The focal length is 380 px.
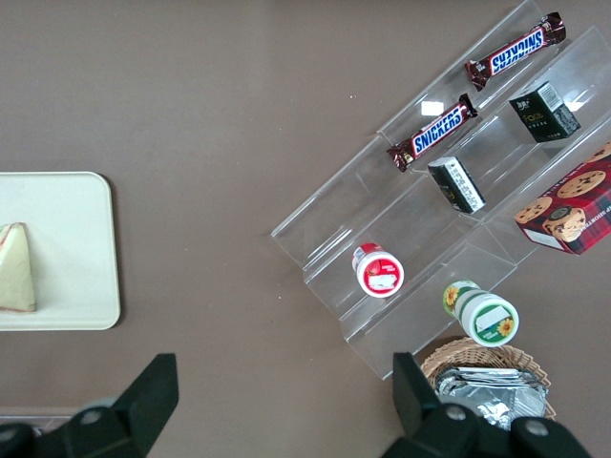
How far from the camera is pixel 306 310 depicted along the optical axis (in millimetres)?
635

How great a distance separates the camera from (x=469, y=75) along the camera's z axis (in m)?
0.554

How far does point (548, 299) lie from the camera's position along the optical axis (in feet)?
2.057

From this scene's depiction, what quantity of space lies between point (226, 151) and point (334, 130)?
173 mm

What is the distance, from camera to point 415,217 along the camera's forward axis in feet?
1.995

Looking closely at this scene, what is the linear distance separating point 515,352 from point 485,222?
247 mm

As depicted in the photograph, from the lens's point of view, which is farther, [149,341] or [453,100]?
[149,341]

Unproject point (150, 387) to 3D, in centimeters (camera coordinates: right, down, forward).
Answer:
(-5.0, 5.1, 11.9)

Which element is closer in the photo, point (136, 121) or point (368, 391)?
point (136, 121)

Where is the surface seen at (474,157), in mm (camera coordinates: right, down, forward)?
(254, -106, 590)

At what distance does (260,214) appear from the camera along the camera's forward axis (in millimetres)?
614

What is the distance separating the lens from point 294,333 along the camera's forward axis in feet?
2.103

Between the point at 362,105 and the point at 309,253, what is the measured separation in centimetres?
24.7

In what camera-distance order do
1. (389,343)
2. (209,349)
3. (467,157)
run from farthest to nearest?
(209,349), (467,157), (389,343)

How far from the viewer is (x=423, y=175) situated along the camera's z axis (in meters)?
0.588

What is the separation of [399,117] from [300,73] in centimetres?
16.6

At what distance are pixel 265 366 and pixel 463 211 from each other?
16.34 inches

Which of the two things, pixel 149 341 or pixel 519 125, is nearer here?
pixel 519 125

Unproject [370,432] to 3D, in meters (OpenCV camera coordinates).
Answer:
(0.104, 0.363, 0.668)

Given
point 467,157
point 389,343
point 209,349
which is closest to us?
point 389,343

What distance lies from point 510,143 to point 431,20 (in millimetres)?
221

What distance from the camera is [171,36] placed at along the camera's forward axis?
57.5 centimetres

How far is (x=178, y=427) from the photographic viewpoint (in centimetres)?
66.7
